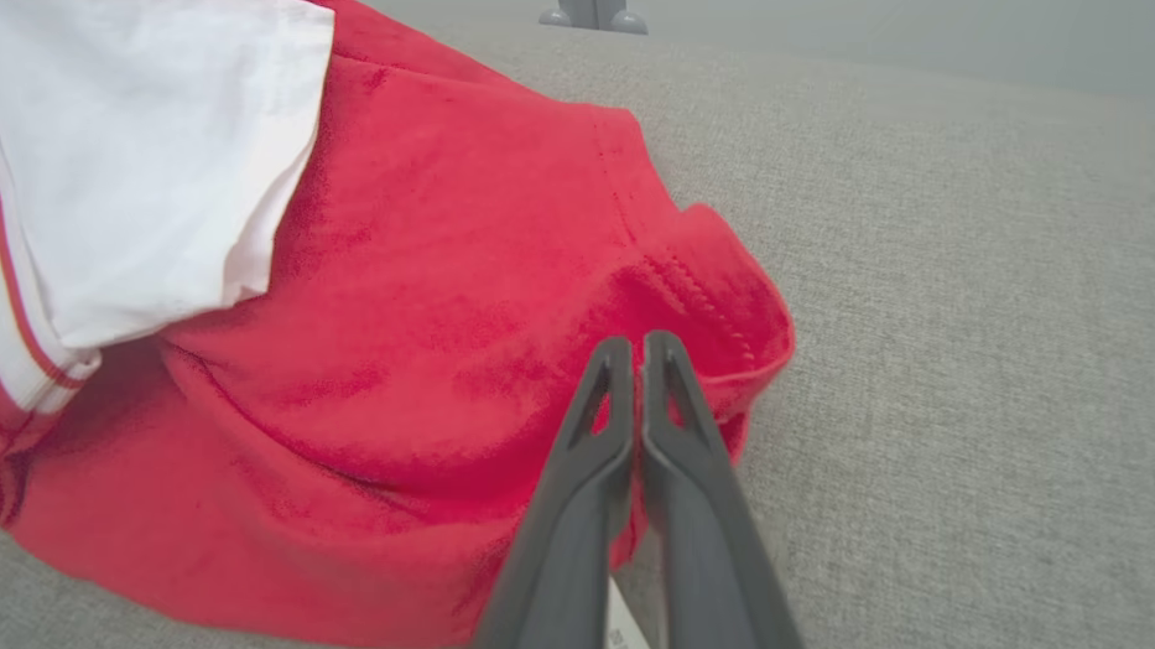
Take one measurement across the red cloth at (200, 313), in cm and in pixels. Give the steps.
Actual span: about 19.6 cm
Endpoints: (75, 575), (351, 1)
Span in the image = sqrt((351 - 75)^2 + (575 - 1)^2) = 637 px
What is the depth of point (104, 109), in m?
0.174
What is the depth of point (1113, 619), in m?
0.129
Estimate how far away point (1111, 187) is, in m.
0.222
